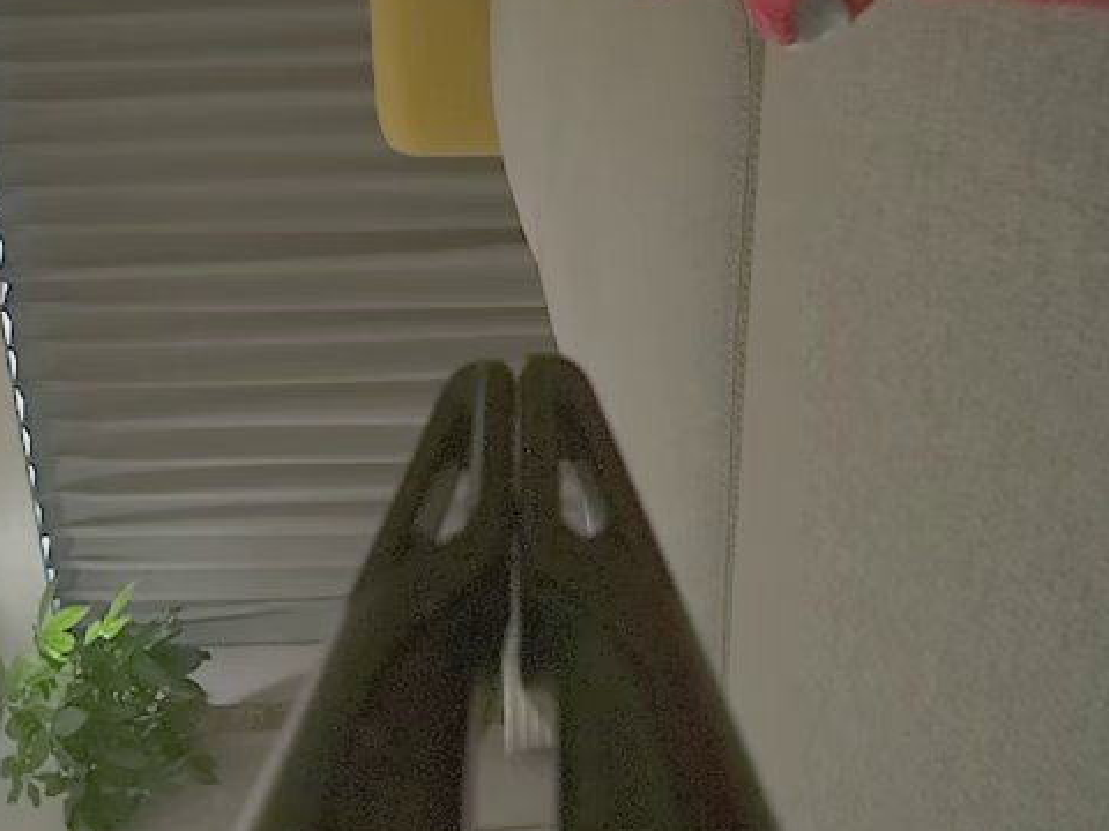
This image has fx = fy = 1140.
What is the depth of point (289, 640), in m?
4.41
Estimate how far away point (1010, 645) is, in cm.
22.5
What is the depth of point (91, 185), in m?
3.91
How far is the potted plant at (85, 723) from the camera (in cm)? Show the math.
Actual size ≈ 71.4 cm
Edge pixels: (7, 785), (188, 643)
Size in the image = √((188 - 7)² + (785 - 643)²) = 230 px
Depth = focal length · actual size / size in the image = 1140 · 71.4 / 230 = 353.9 cm
